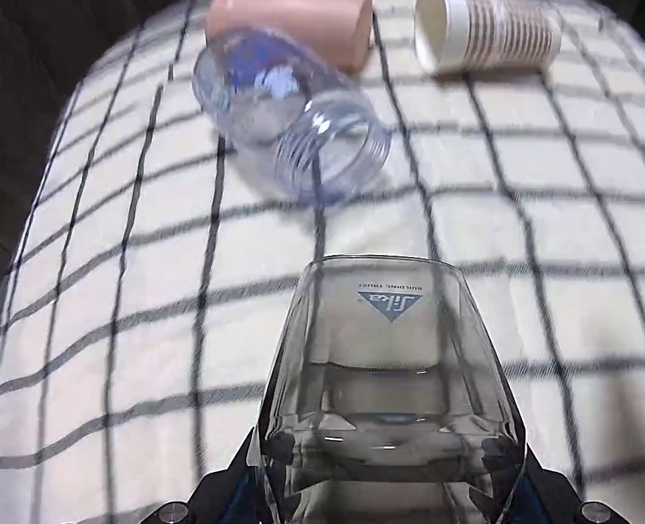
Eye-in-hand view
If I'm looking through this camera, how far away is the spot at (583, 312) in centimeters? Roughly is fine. Somewhere near 17 centimeters.
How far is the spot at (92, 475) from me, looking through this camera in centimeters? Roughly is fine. 17 centimeters from the camera.
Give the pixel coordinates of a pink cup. (296, 22)
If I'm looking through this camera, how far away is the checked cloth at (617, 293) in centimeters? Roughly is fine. Approximately 17 centimeters.
